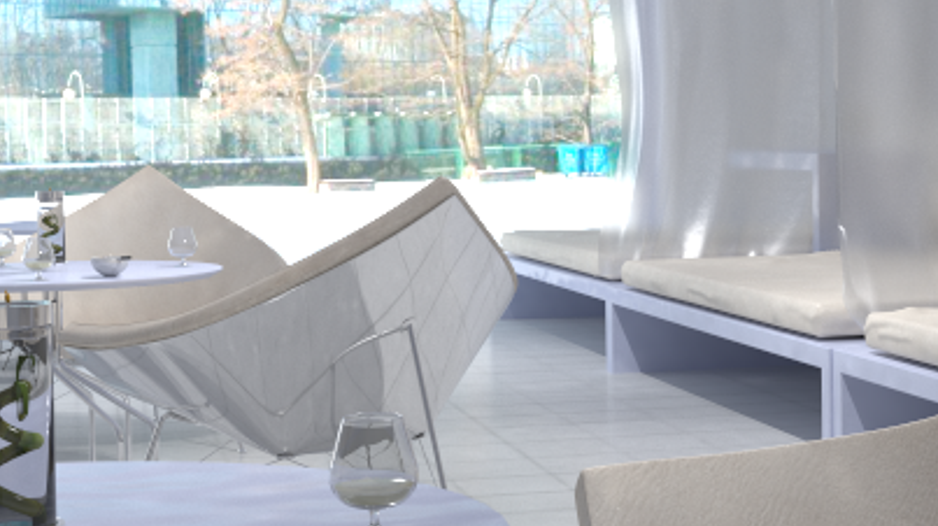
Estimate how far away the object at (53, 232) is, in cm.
479.5
